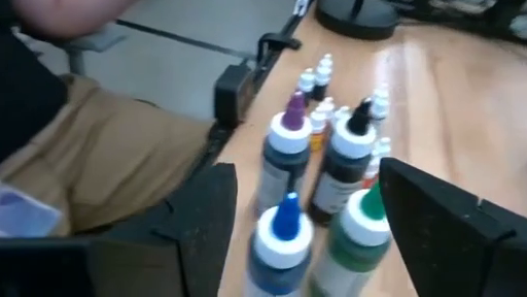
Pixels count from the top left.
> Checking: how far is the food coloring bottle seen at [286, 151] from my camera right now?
around 22.2 cm
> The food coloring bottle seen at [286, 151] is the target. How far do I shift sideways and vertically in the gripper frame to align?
left 0.5 cm, down 4.6 cm
